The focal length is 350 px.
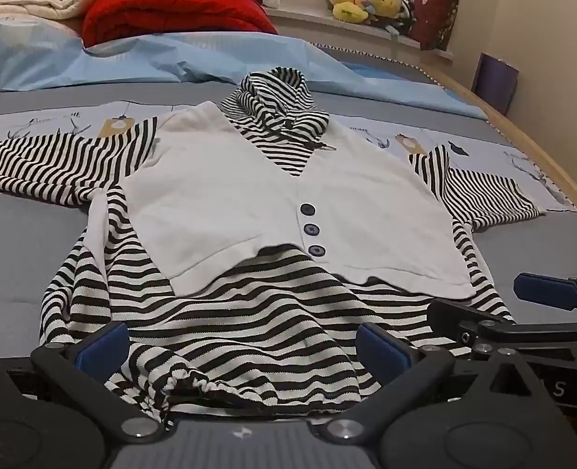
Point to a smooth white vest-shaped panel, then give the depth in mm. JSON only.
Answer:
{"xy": [245, 198], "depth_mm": 458}

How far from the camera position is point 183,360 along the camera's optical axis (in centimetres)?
25.0

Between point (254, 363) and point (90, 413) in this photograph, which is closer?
point (90, 413)

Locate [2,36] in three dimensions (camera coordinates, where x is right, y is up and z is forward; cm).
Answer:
(-73.7, 54.2, 58.3)

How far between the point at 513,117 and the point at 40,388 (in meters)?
1.797

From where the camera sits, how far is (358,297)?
13.86 inches

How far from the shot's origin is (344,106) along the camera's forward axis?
83.5 cm

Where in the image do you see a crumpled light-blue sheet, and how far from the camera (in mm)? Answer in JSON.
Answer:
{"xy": [142, 57], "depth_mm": 789}

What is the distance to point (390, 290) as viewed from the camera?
0.371 meters

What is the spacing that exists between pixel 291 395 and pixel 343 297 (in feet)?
0.353

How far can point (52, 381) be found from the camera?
0.065 meters

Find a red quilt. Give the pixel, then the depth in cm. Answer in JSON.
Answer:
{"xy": [174, 10], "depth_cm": 75.5}

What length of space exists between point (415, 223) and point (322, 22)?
122.0 cm

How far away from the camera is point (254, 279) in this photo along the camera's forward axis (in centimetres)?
33.9

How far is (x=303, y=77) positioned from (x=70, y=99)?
1.813 feet

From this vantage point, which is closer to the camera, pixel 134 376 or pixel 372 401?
pixel 372 401

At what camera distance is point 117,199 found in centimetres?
38.5

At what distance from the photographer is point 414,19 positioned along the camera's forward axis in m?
1.413

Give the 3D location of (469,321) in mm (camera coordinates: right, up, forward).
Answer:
(90, -42, 152)

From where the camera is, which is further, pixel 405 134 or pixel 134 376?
pixel 405 134
